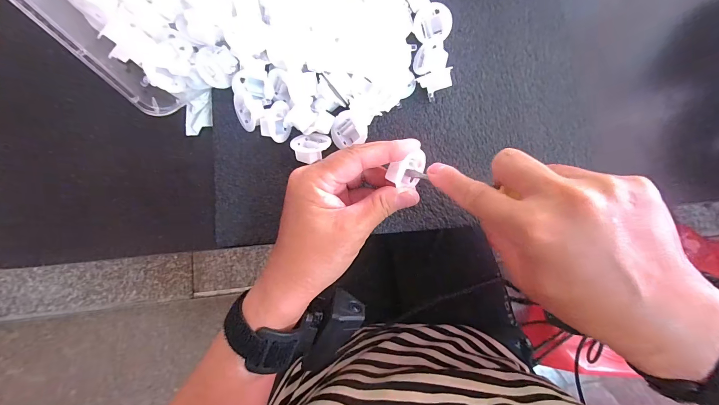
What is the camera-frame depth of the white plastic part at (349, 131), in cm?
27.6
